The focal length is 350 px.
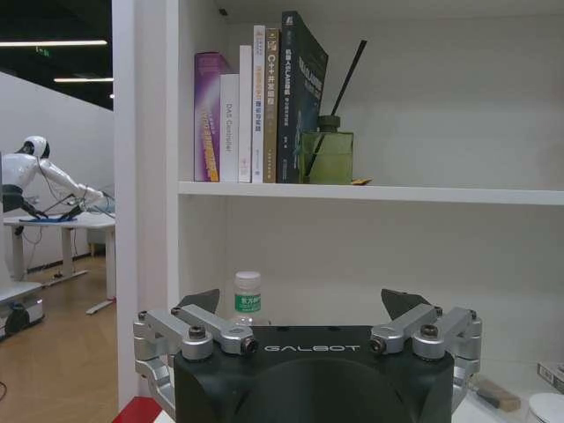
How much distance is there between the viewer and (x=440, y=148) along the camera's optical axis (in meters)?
0.678

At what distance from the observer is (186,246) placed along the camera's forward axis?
1.777 feet

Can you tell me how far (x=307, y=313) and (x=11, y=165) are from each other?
2767 millimetres

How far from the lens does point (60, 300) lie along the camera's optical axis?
3.110 metres

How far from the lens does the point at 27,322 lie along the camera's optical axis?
8.192 ft

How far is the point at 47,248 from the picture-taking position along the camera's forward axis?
3990 millimetres

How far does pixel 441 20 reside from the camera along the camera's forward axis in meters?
0.654

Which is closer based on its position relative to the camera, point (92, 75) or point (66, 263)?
point (66, 263)

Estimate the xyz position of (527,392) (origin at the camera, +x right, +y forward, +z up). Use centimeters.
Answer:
(42.1, 59.4, -30.3)

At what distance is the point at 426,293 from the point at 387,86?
16.67 inches

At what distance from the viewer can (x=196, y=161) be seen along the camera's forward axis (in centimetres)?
55.9

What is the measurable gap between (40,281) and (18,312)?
1.392 m

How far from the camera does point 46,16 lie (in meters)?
3.957

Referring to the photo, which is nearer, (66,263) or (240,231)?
(240,231)

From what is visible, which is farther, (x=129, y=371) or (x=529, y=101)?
(x=129, y=371)

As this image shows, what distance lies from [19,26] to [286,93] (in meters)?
5.164

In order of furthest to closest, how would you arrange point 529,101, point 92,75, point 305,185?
point 92,75 → point 529,101 → point 305,185

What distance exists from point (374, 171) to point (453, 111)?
0.186m

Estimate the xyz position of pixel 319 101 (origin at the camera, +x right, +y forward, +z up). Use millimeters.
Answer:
(71, 686, 228)

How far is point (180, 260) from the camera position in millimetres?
521

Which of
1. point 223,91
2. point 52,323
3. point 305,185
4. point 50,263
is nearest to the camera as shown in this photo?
point 305,185

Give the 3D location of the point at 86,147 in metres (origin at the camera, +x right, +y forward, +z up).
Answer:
(-2.605, 4.570, 0.918)

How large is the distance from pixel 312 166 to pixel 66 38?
15.543 ft
